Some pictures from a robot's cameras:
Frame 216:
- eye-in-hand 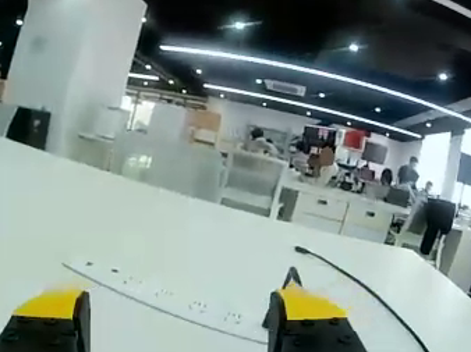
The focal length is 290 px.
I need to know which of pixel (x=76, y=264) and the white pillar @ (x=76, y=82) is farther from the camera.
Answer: the white pillar @ (x=76, y=82)
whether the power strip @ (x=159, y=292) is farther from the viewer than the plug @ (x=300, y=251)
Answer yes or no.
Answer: no
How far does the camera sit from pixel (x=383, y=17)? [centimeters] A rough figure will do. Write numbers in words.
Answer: two hundred ninety-five centimetres
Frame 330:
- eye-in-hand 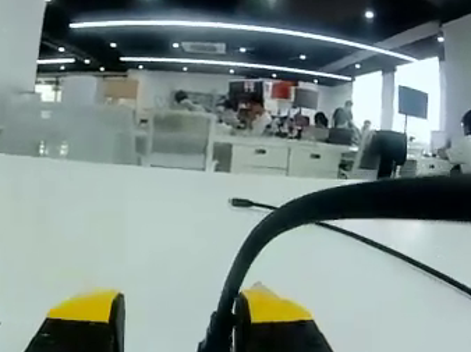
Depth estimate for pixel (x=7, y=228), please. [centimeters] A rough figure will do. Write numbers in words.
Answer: twenty-three centimetres
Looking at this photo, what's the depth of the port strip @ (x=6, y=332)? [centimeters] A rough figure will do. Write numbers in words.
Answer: eleven centimetres
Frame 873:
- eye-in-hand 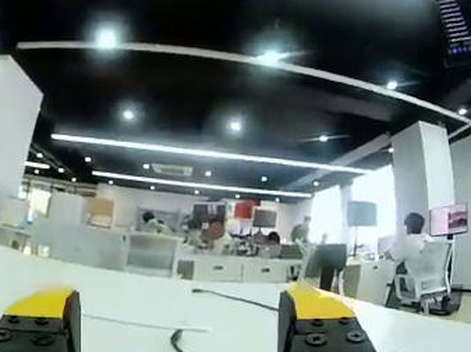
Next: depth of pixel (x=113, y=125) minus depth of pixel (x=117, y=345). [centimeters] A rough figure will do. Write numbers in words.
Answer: four hundred seventy-one centimetres
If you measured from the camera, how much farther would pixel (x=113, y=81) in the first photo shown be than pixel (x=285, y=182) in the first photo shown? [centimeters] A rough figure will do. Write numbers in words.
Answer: seventy-nine centimetres
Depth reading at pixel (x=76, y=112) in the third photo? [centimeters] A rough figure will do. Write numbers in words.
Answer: four hundred forty-four centimetres
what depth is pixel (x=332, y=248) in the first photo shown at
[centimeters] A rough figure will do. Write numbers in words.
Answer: sixty-nine centimetres
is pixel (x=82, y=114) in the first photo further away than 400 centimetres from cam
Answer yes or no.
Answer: no
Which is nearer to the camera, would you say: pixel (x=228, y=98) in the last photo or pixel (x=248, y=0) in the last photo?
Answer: pixel (x=248, y=0) in the last photo
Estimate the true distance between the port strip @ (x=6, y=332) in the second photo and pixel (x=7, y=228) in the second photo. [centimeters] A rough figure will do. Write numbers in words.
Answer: seventeen centimetres
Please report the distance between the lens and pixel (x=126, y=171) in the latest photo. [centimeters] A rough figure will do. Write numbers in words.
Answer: five hundred seventeen centimetres
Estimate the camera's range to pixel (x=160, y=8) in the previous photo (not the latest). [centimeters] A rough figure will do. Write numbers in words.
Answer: four hundred thirty-two centimetres
